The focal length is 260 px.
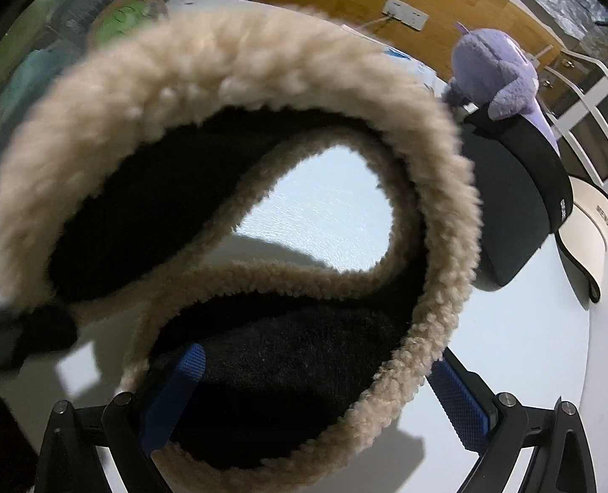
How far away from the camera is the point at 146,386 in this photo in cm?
7.1

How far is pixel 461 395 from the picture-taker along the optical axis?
0.220ft

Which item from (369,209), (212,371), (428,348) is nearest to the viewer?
(428,348)

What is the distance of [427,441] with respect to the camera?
14.3 centimetres

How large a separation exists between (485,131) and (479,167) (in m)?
0.06

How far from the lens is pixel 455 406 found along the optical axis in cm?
7.0

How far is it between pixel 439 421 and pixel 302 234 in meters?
0.19

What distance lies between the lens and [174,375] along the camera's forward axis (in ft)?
0.27

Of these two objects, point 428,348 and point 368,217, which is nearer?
point 428,348

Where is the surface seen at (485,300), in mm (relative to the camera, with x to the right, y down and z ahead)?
(181, 50, 210)

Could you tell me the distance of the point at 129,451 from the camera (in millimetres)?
40

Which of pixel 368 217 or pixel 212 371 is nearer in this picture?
pixel 212 371

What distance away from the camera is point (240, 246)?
184 millimetres

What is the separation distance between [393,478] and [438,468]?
44mm

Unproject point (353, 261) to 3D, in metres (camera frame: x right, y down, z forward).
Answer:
(0.038, 0.011, 0.198)

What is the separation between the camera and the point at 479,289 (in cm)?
21.4

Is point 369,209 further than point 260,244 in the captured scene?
Yes

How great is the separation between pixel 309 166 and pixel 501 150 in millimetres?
238

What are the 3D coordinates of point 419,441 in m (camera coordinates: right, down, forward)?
(0.087, 0.147, 0.143)

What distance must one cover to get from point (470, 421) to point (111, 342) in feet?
0.67

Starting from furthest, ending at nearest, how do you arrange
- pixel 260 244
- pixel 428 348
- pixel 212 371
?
pixel 260 244 → pixel 212 371 → pixel 428 348

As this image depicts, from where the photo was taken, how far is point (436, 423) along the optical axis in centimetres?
15.1

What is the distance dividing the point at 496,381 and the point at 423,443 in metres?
0.10
